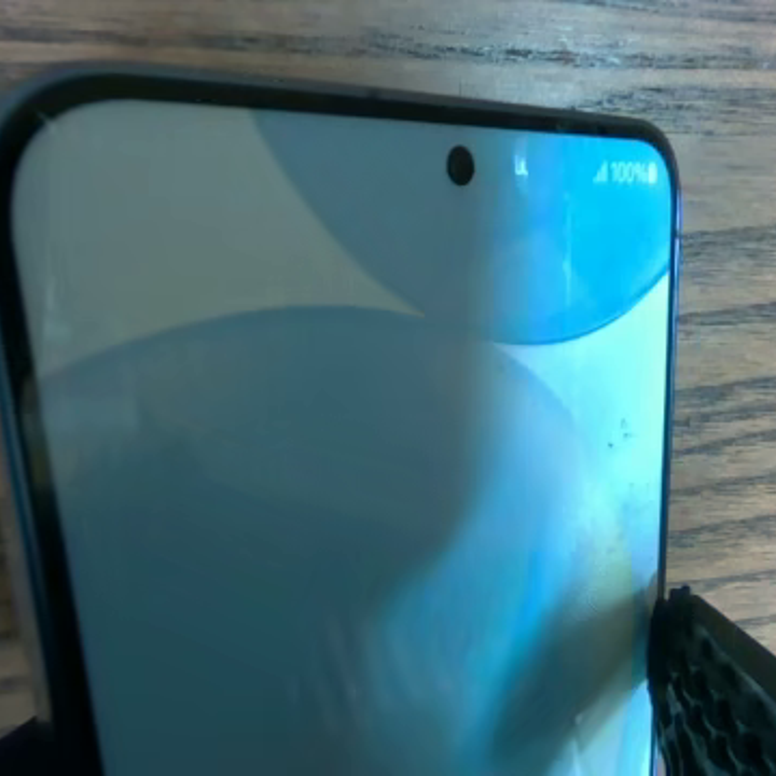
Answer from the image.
The phone: lateral and vertical shift needed to align the TCP? 1.0 centimeters left and 5.1 centimeters up
